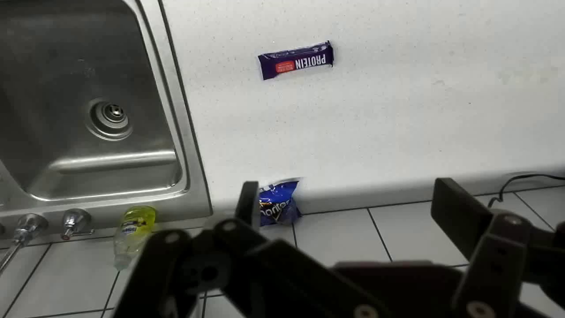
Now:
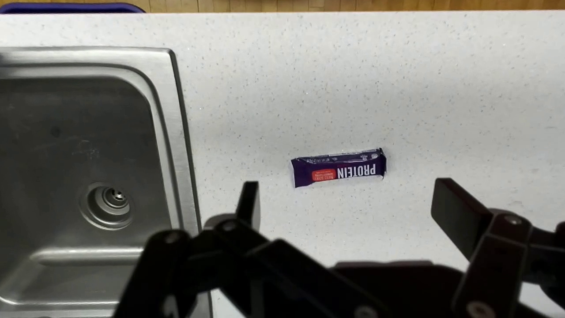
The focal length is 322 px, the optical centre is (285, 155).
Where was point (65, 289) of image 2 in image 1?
[85, 188]
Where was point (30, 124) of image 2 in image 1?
[29, 47]
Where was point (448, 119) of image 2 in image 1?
[381, 12]
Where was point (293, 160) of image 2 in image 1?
[260, 57]
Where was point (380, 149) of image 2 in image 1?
[328, 41]
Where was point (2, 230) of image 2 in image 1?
[22, 144]
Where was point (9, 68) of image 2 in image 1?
out of view
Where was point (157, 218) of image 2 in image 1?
[153, 126]
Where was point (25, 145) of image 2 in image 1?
[28, 67]
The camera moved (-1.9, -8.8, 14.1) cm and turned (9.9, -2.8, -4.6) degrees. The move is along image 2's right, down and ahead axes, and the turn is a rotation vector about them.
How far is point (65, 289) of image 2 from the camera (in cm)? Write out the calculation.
In image 1: (85, 188)
Lens distortion: small
Without the rotation = (85, 188) rotated by (-9.9, 2.8, 4.6) degrees = (97, 228)
Disparity in y = 228 - 289 = -61 px
Pixels from centre = 228 - 155 = 73 px
Depth = (focal length * move down - pixels from centre * move ahead) / disparity = (322 * (-8.8) - 73 * 14.1) / (-61) = (-2833.6 - 1029.3) / (-61) = -3862.9 / (-61) = 63.3 cm
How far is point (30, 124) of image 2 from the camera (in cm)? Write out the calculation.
In image 1: (29, 47)
Lens distortion: small
Without the rotation = (29, 47) rotated by (-9.9, 2.8, 4.6) degrees = (71, 91)
Disparity in x = 71 - 30 = 41 px
Pixels from centre = 71 - 285 = -214 px
Depth = (focal length * move right - pixels from centre * move ahead) / disparity = (322 * (-1.9) - (-214) * 14.1) / 41 = (-611.8 - (-3017.4)) / 41 = 2405.6 / 41 = 58.7 cm
